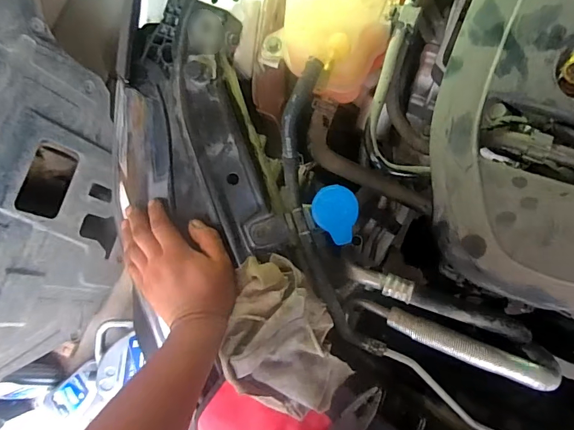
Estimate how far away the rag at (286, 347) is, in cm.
43.4
